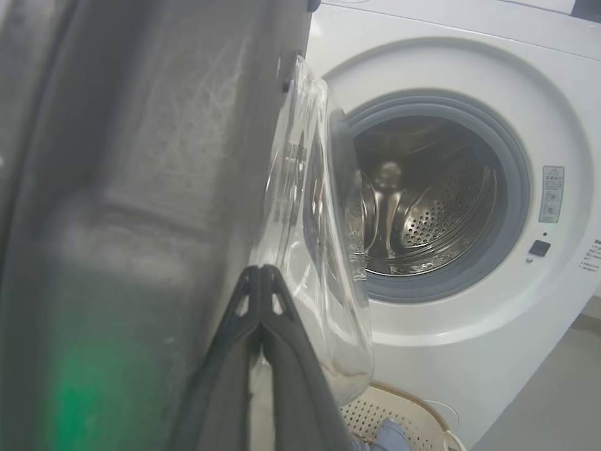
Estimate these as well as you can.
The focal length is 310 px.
### How far is it from point column 412, row 178 over to point column 522, row 140?
1: 9.3 inches 2: 3.5 inches 3: 5.7 inches
3

### Point column 407, row 29 is how far from point column 476, row 181?
1: 5.8 inches 2: 3.6 inches 3: 9.2 inches
3

### What's the distance from my viewpoint to point column 488, row 88?
1: 16.4 inches 2: 34.4 inches
1

